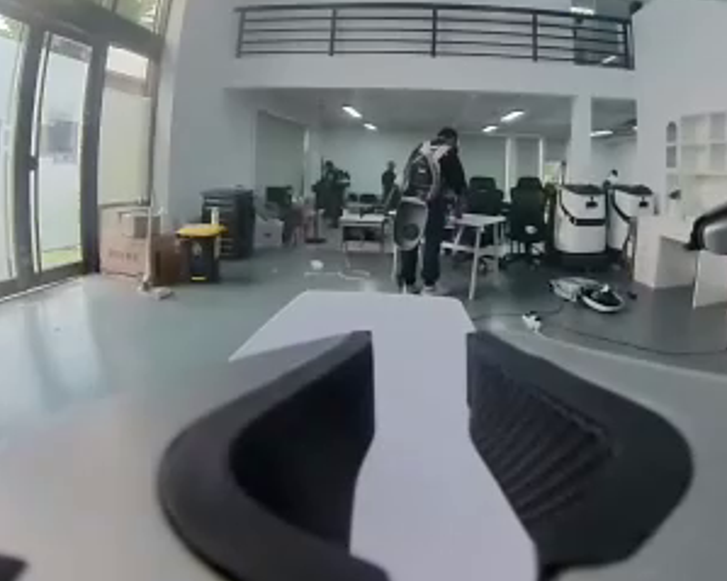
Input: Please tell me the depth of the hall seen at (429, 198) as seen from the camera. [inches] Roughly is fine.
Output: 128 in.
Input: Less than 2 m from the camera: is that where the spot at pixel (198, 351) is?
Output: No.
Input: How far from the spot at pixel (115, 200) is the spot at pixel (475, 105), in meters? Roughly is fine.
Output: 5.30 m.
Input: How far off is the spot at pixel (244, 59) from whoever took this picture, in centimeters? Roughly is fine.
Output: 498 cm.
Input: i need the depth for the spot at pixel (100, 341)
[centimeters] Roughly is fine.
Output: 264 cm.
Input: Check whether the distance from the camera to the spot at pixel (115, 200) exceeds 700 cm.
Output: No.
